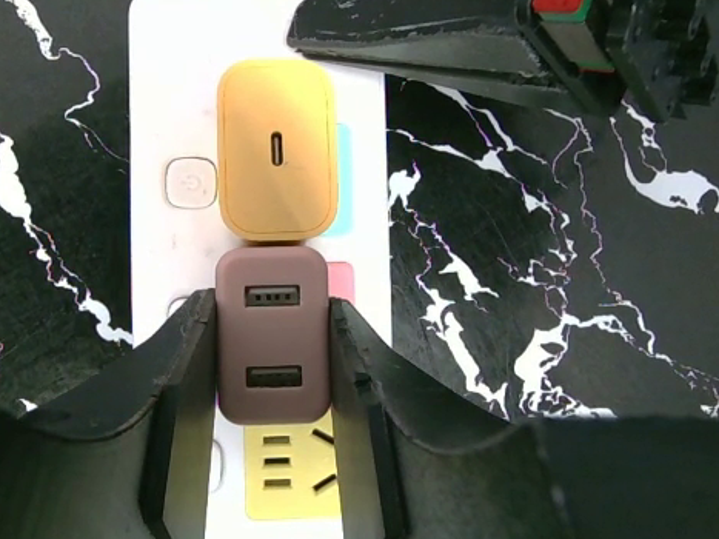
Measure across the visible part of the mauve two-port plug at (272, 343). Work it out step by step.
True size ≈ 3.9 cm
Edge pixels: (271, 247), (274, 422)
Apparent size = √((274 − 271)² + (422 − 247)²) = 175 px
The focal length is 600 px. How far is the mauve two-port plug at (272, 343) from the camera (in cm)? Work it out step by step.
Depth = focal length × true size / apparent size = 600 × 3.9 / 175 = 13.4 cm
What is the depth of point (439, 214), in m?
0.21
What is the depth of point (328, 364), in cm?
13.4
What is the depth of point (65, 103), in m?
0.21
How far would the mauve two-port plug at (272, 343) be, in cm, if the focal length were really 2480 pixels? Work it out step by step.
Depth = focal length × true size / apparent size = 2480 × 3.9 / 175 = 55.3 cm
